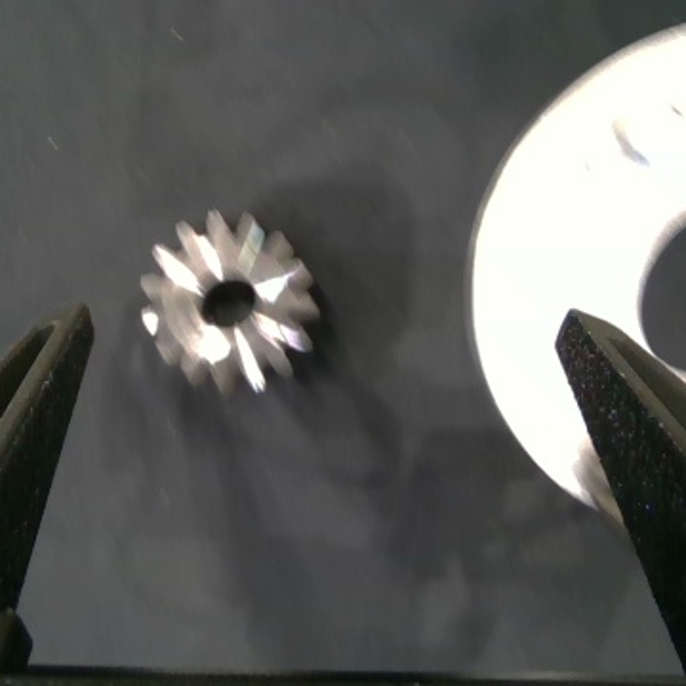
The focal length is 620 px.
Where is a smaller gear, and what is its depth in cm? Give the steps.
Position in the image: (229, 311)
Endpoints: (151, 302), (313, 302)
Size in the image = 313 - 151 = 162 px
Actual size ≈ 4.1 cm
Depth = focal length * actual size / size in the image = 620 * 4.1 / 162 = 15.7 cm
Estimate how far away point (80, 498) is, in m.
0.192
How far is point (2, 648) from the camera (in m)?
0.058
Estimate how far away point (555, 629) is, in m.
0.201
